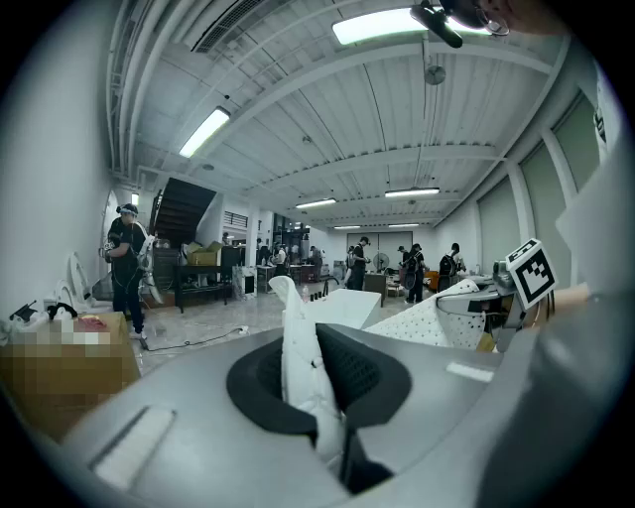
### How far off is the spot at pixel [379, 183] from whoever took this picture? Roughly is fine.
~128 inches

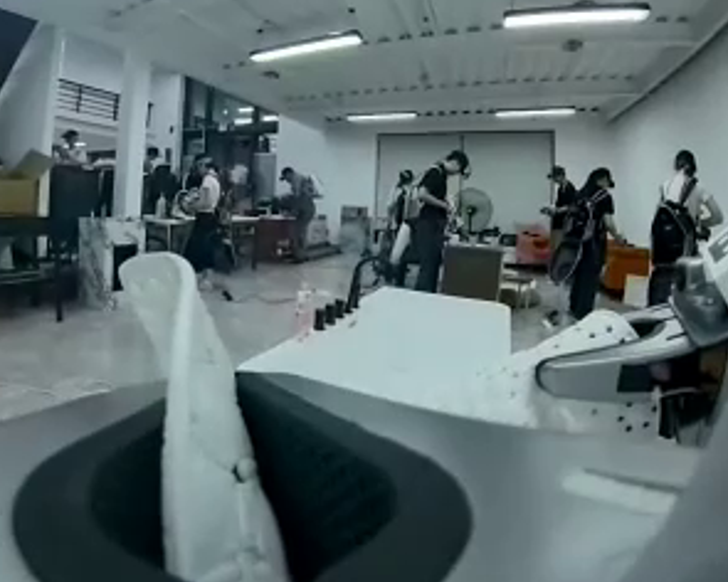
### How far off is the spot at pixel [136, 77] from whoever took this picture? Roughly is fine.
~115 inches

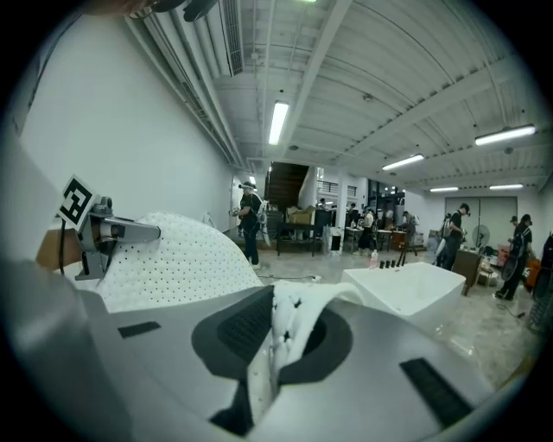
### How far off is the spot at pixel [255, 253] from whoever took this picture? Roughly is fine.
~95 inches

